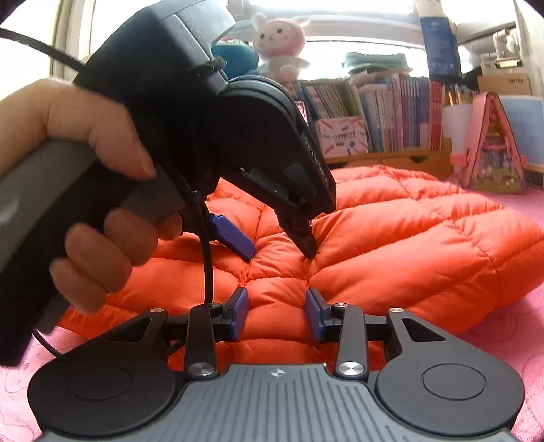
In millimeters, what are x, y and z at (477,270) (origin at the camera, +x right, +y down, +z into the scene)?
(115, 21, 113)

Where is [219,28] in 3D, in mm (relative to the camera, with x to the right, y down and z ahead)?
(-26, -92, 84)

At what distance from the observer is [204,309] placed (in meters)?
0.089

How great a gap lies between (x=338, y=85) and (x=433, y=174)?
13.57 inches

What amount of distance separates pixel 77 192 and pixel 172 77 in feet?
0.169

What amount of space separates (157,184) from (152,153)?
0.013m

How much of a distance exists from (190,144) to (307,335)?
11.1 cm

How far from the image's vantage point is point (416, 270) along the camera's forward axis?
0.424ft

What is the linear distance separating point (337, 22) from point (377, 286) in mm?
852

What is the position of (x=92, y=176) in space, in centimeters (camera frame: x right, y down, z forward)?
(-6.0, -1.9, 6.6)

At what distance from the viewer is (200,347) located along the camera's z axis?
6.6 cm

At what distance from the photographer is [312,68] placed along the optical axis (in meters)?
0.591

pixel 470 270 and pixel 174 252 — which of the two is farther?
pixel 174 252

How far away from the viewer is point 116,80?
2.57 inches

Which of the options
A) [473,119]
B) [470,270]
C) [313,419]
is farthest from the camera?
[473,119]

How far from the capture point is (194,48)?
0.232 ft

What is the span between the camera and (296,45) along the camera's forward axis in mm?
550

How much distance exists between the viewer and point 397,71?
54.5 cm

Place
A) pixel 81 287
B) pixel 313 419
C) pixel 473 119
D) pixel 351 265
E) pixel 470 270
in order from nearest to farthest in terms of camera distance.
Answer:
pixel 313 419 → pixel 81 287 → pixel 470 270 → pixel 351 265 → pixel 473 119

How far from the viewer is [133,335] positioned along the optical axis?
7.1 centimetres

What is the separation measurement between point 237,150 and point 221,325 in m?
0.075

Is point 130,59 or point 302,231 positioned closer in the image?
point 130,59

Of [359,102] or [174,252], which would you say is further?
[359,102]
